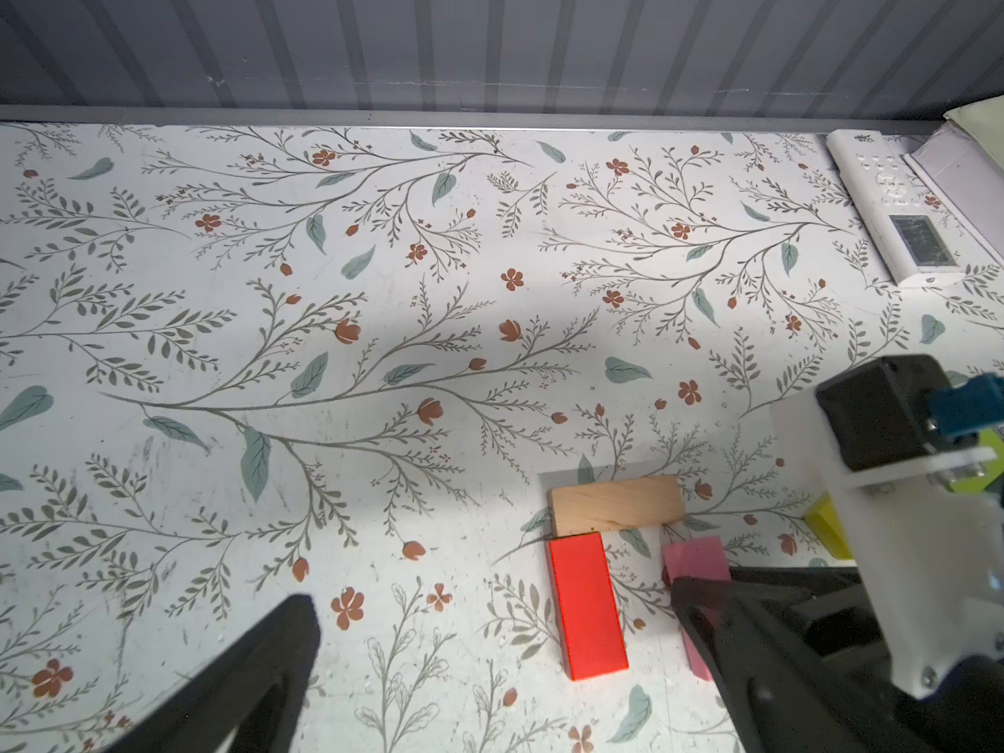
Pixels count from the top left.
Measured across, the red block at pixel (x=588, y=618) comes to 29 millimeters.
In this image, the depth of the pink block at pixel (x=693, y=558) is roughly 220 millimeters.
At full length, the plain tan block at pixel (x=610, y=506) measures close to 75 millimeters.
Seen from the camera, the plain tan block at pixel (x=610, y=506) lies at a depth of 235 millimeters.
From the viewpoint of this photo, the yellow block at pixel (x=823, y=521) is 251 millimeters away.
